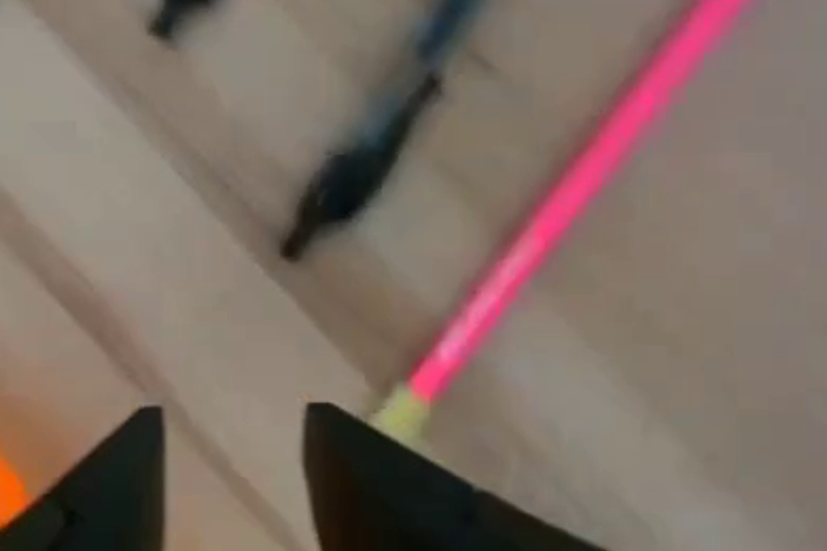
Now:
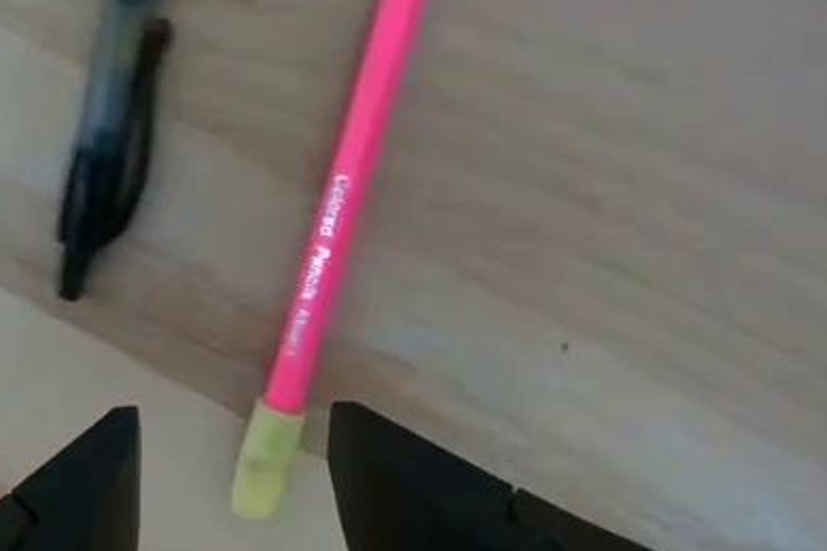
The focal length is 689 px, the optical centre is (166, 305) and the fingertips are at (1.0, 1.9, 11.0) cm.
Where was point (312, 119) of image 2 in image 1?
[519, 187]
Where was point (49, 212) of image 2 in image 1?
[291, 189]
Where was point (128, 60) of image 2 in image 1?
[405, 97]
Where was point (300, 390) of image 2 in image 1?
[436, 389]
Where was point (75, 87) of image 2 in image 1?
[345, 100]
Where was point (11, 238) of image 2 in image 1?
[253, 197]
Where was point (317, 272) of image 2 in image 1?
[481, 303]
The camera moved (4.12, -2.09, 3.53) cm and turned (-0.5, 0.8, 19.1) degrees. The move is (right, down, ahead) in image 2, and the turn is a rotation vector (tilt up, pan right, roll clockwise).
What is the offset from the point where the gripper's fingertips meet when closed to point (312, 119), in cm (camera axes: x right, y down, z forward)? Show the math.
In image 1: (519, 187)
Lens distortion: small
Without the rotation = (519, 187) rotated by (0.5, -0.8, -19.1) degrees = (449, 75)
Shift in x = 449 - 312 = 137 px
Pixels from centre = 449 - 166 = 283 px
Depth = (focal length * move right - pixels from centre * move ahead) / shift = (689 * 4.12 - 283 * 3.53) / 137 = (2838.68 - 998.99) / 137 = 1839.69 / 137 = 13.4 cm
Right of the camera = (x - centre x) * depth / focal length = (312 - 166) * 13.4 / 689 = 2.8 cm
Down from the camera = (y - centre y) * depth / focal length = (119 - 305) * 13.4 / 689 = -3.6 cm
From the fingertips = (right, down, depth) - fingertips = (2.8, -3.6, 13.4) - (1.0, 1.9, 11.0) = (1.8, -5.5, 2.4) cm
Between the fingers? no
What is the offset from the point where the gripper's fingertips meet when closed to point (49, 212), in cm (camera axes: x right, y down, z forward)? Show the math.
In image 1: (291, 189)
Lens distortion: small
Without the rotation = (291, 189) rotated by (0.5, -0.8, -19.1) degrees = (236, 150)
Shift in x = 236 - 49 = 187 px
Pixels from centre = 236 - 166 = 70 px
Depth = (focal length * move right - pixels from centre * move ahead) / shift = (689 * 4.12 - 70 * 3.53) / 187 = (2838.68 - 247.1) / 187 = 2591.58 / 187 = 13.9 cm
Right of the camera = (x - centre x) * depth / focal length = (49 - 166) * 13.9 / 689 = -2.4 cm
Down from the camera = (y - centre y) * depth / focal length = (212 - 305) * 13.9 / 689 = -1.9 cm
From the fingertips = (right, down, depth) - fingertips = (-2.4, -1.9, 13.9) - (1.0, 1.9, 11.0) = (-3.4, -3.8, 2.9) cm
Between the fingers? no
